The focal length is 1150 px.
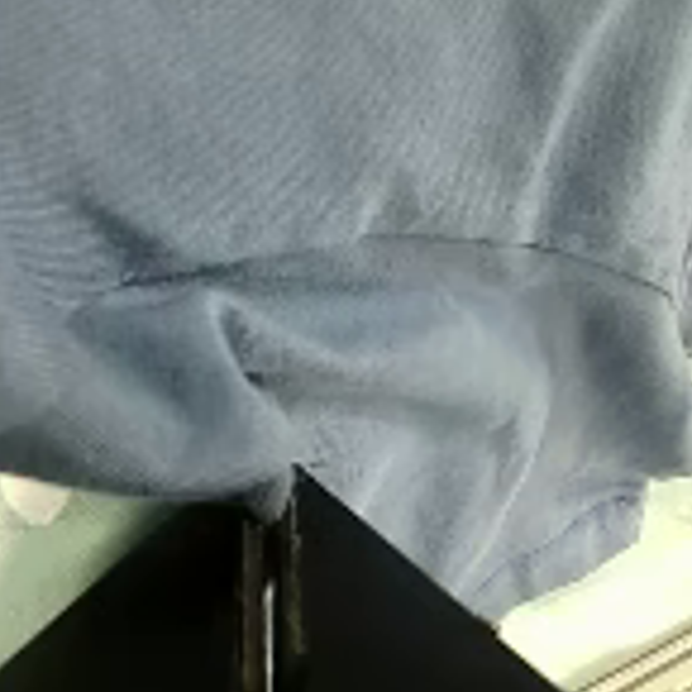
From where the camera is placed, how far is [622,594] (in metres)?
0.371

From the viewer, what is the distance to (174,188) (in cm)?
14.1

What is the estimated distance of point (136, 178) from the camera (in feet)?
0.449

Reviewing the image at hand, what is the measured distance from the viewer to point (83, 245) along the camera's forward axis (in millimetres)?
136

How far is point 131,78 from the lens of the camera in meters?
0.131

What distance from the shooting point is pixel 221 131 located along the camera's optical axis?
14.3 centimetres

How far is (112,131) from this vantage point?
13.2 centimetres

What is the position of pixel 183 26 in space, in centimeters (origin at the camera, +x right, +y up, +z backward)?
(-1.9, 3.7, -13.3)

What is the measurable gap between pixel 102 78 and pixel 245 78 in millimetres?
21

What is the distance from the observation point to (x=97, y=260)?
13.8 cm

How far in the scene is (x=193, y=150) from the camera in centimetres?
14.1

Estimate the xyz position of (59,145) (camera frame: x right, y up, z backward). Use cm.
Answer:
(-3.2, 2.3, -12.8)

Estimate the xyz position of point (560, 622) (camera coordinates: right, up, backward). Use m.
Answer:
(0.064, -0.083, -0.347)
